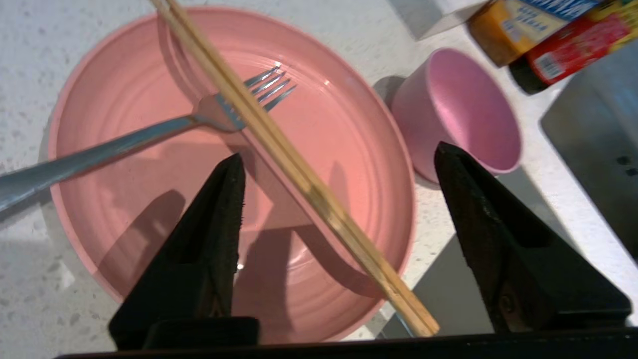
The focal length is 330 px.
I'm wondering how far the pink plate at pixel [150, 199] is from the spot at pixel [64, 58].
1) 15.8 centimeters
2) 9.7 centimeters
2

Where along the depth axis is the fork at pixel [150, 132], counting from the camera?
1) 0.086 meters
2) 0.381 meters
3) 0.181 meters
3

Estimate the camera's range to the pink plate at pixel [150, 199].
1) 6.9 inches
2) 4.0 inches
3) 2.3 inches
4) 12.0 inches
1

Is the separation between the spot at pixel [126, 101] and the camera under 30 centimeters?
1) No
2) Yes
2

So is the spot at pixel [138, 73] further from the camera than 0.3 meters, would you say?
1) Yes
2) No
2

